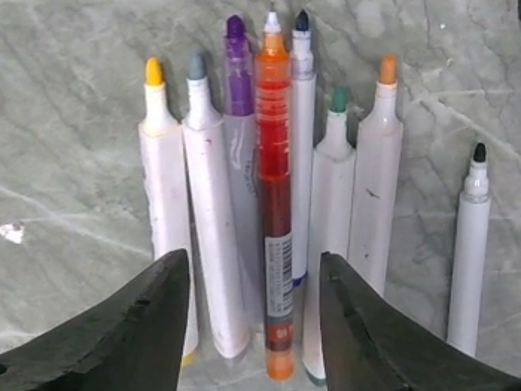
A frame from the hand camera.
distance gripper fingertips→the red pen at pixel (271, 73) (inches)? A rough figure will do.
2 inches.
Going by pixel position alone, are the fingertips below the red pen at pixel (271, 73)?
Yes.
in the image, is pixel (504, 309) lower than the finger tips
Yes.
